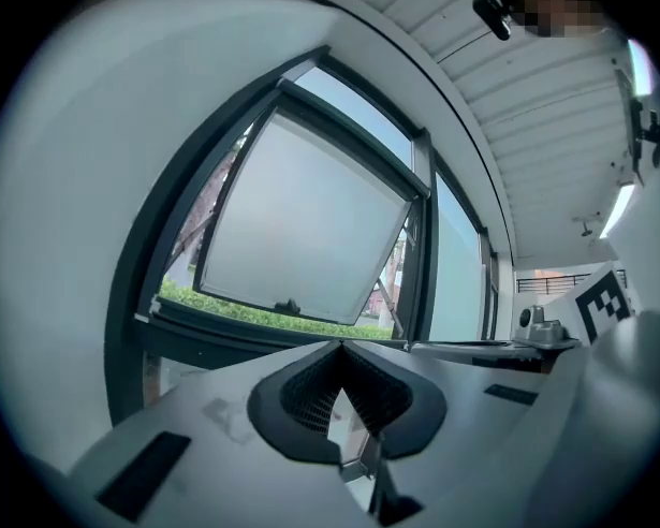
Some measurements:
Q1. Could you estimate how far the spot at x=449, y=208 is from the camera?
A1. The depth is 110.5 centimetres.

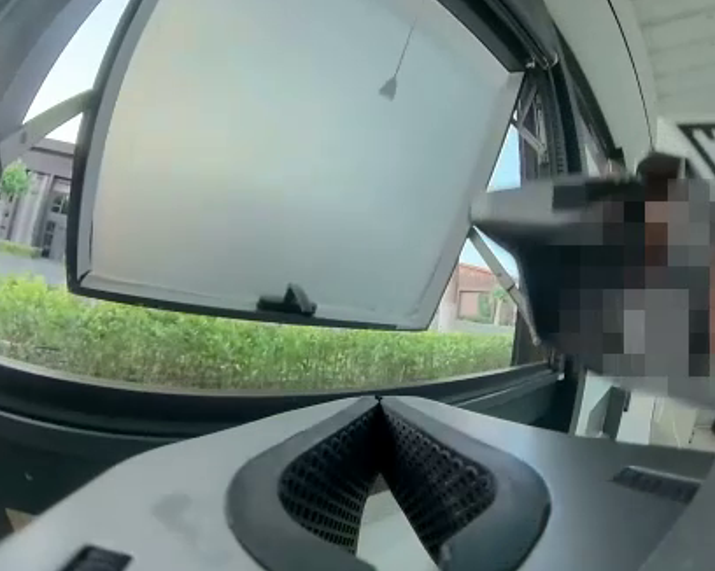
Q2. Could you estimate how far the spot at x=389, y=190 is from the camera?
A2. The depth is 53.3 centimetres.

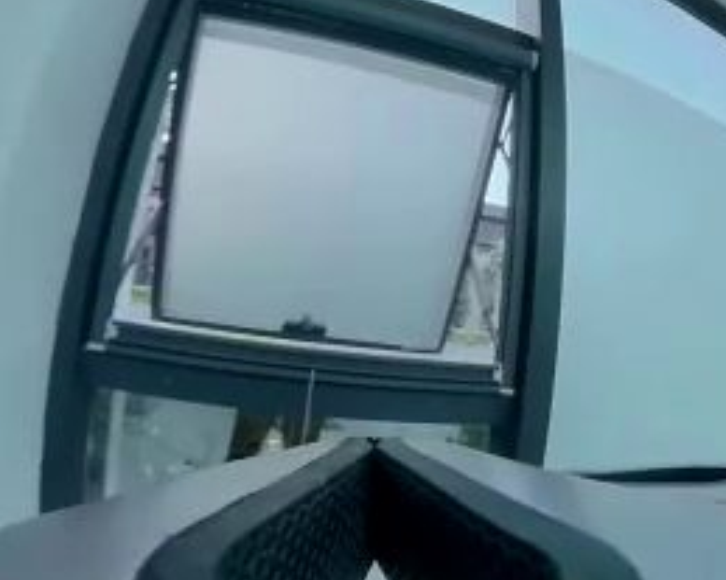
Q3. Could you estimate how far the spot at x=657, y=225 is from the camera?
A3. The depth is 105.0 centimetres.

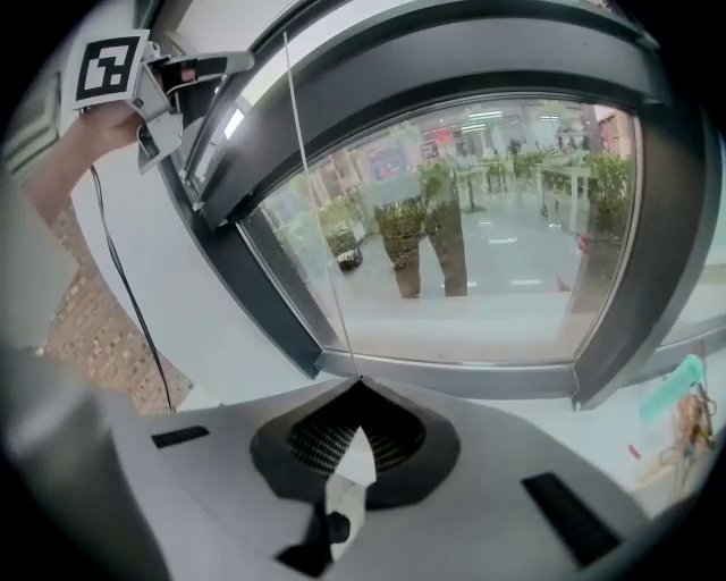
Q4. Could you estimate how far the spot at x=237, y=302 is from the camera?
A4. The depth is 42.7 centimetres.

